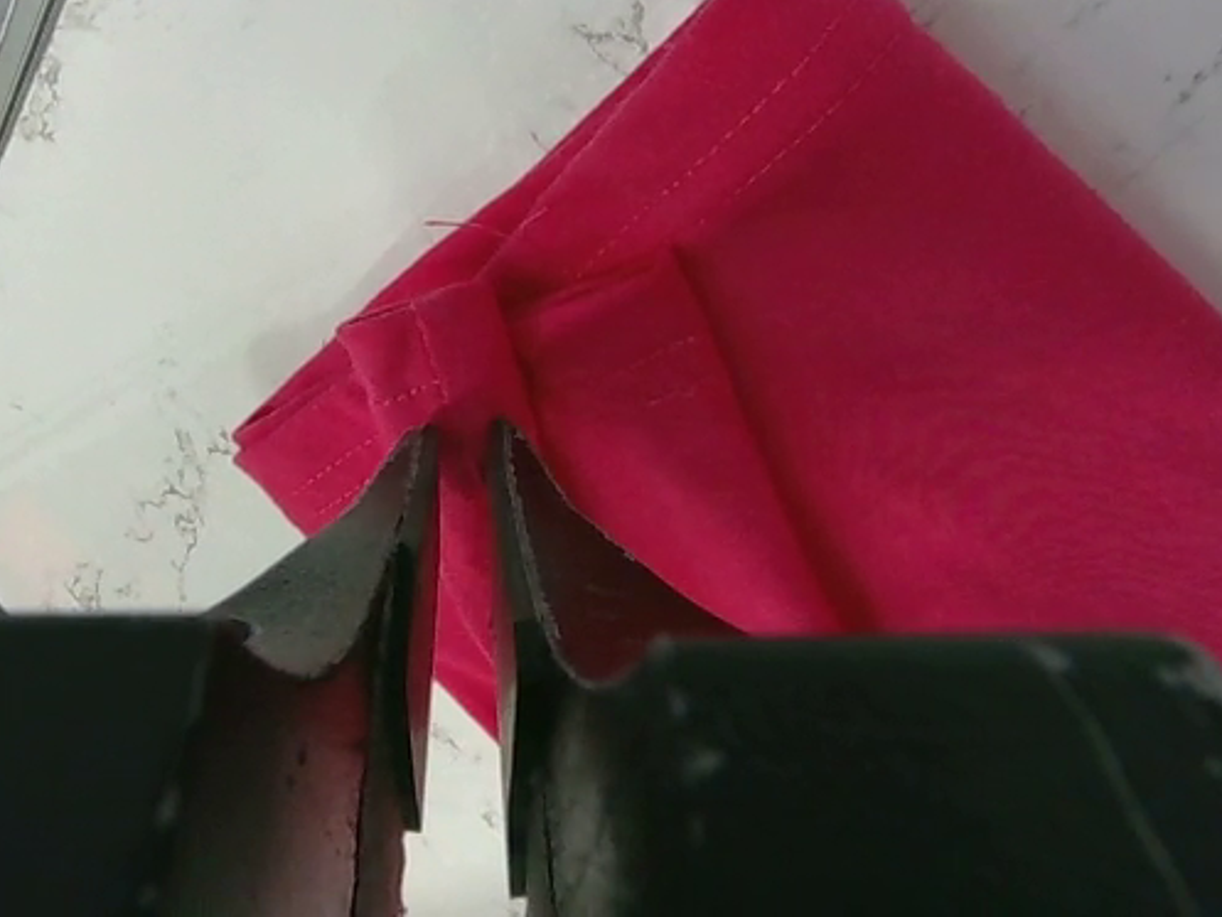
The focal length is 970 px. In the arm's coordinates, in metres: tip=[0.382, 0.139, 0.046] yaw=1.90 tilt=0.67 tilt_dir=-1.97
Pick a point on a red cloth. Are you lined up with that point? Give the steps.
Red cloth: at (827, 340)
Spot straight below the gripper: (462, 449)
Offset right in the picture ≈ 0.047 m
Offset up in the picture ≈ 0.020 m
Picture right, in the arm's axes = (cos(yaw), sin(yaw)) = (cos(1.90), sin(1.90)) = (-0.323, 0.946)
Picture up, in the arm's axes = (-sin(yaw), cos(yaw)) = (-0.946, -0.323)
Move = offset right × picture right + offset up × picture up = 0.047 × (-0.323, 0.946) + 0.020 × (-0.946, -0.323) = (-0.034, 0.038) m
Target = tip + move = (0.382, 0.139) + (-0.034, 0.038) = (0.348, 0.177) m
Distance to move = √((-0.034)² + 0.038²) = 0.051 m
Lined up (within 0.02 m)? 0.051 ≥ 0.02, so no
